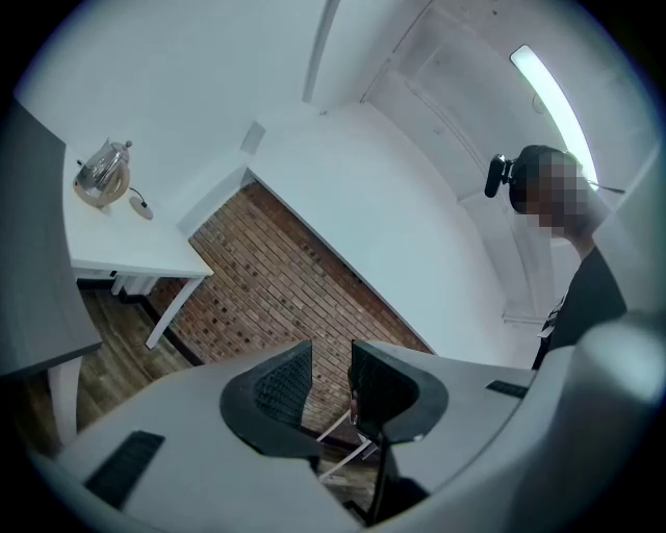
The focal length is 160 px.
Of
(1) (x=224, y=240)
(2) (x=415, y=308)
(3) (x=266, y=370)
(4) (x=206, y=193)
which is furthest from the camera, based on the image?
(2) (x=415, y=308)

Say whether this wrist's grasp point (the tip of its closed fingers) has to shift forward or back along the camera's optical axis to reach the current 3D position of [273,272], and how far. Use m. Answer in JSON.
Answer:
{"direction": "forward", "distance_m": 0.945}

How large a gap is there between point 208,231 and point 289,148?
86.2 cm

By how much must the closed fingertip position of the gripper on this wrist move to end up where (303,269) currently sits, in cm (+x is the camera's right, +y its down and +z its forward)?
(-20.5, -1.9, 100.3)

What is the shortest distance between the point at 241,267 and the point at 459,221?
2.152 m

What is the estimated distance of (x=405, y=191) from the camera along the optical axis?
1247 mm

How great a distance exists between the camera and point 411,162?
1.314m

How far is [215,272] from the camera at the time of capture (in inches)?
37.26

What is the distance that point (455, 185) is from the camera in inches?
54.39

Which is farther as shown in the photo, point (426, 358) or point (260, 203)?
point (260, 203)

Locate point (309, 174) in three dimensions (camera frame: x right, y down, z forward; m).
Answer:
(-0.152, -0.649, 1.036)

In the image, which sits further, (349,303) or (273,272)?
(349,303)

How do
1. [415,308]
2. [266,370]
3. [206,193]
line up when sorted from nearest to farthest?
[266,370]
[206,193]
[415,308]

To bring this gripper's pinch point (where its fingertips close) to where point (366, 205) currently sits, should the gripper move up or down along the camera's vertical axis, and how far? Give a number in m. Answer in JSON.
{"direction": "up", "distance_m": 0.499}

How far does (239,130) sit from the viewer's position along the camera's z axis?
74.9cm

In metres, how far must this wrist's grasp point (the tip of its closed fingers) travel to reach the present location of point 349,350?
1.218

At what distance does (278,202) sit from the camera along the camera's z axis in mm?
1109

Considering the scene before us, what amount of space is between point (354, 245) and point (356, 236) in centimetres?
6.4

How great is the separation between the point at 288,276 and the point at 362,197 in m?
0.804

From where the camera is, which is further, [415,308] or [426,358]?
[415,308]

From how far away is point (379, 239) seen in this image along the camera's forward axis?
44.59 inches

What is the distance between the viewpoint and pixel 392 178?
1225 millimetres

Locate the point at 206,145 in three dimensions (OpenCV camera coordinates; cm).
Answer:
(-73.3, -70.5, 64.5)

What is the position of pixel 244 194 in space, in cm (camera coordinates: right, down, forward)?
(-65.6, -53.3, 104.4)

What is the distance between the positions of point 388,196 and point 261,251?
108.1 centimetres

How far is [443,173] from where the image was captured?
137.6cm

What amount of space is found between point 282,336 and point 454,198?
7.231 ft
